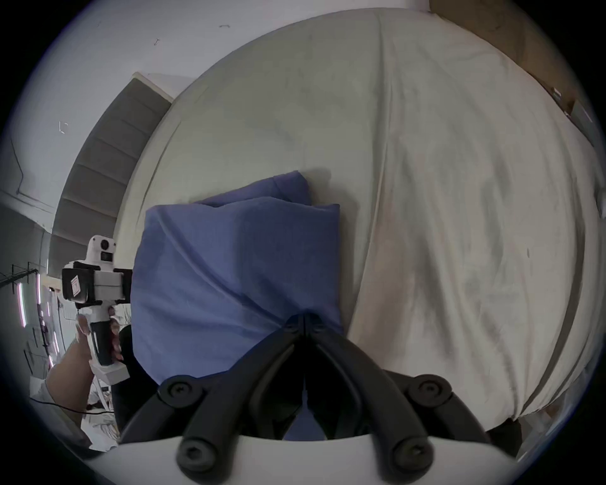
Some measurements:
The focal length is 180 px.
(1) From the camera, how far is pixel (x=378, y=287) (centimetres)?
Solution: 9.6
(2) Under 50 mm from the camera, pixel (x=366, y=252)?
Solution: no
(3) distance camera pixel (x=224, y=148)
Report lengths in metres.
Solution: 0.188
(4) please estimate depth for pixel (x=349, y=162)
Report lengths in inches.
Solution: 4.7
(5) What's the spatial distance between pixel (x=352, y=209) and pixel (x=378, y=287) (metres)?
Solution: 0.051
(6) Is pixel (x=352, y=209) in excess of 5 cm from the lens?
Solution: yes
